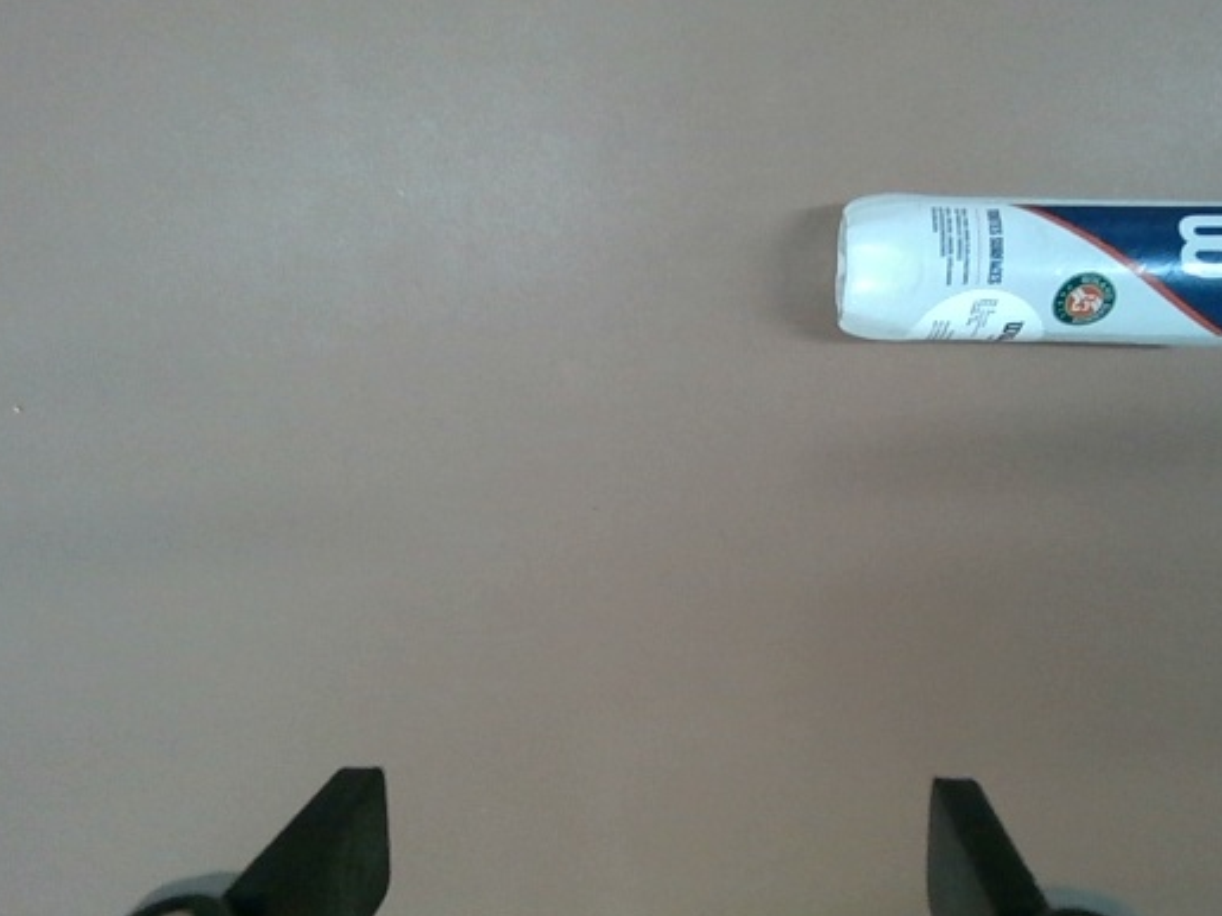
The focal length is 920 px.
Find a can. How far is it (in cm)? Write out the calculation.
Position in the image: (933, 269)
Opposite edges: (1059, 339), (1061, 201)
Span in pixels = sqrt((1061 - 1059)^2 + (339 - 201)^2) = 138 px
True span: about 6.8 cm
Distance from the camera = focal length * true span / span in pixels = 920 * 6.8 / 138 = 45.3 cm
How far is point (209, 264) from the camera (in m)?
0.539
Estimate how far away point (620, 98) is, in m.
0.503
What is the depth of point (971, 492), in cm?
55.6
